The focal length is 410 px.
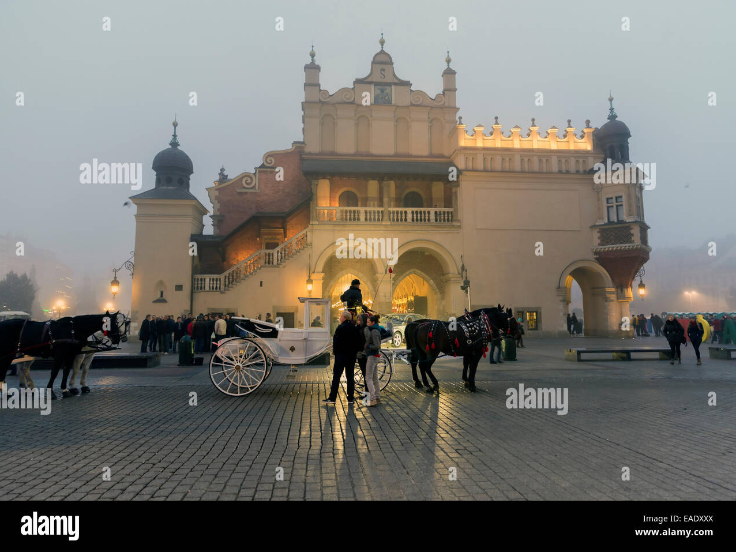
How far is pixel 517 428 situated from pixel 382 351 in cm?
373

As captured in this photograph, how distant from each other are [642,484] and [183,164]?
3337cm

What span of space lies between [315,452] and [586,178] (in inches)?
1133

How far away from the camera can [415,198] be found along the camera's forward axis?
29135mm

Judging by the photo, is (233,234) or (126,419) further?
(233,234)

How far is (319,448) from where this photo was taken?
503 centimetres

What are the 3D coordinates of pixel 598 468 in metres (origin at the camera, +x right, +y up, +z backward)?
(2.37, -1.98, -4.28)

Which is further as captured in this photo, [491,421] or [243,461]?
[491,421]

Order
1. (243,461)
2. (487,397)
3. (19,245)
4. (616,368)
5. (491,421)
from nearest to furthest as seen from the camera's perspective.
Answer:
(243,461) < (491,421) < (487,397) < (616,368) < (19,245)

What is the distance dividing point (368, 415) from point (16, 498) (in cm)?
454

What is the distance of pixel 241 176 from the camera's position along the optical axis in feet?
97.5

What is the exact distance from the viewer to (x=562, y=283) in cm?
2690

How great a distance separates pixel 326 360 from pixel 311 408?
7.15 m

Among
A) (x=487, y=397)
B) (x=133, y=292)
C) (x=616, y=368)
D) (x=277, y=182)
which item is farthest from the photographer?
(x=277, y=182)

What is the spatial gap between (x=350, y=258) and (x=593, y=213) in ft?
54.4

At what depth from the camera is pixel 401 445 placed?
5.16 metres

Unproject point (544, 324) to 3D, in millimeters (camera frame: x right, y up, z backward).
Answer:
(11392, -3130, -26835)

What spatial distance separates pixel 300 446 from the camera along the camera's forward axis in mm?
5123

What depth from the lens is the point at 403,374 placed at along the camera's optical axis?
42.0 ft

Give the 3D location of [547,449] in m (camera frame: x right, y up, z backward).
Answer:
(2.15, -2.08, -4.99)

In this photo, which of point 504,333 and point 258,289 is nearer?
point 504,333

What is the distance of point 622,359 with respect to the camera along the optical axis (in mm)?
15446

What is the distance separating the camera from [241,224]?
27644 mm
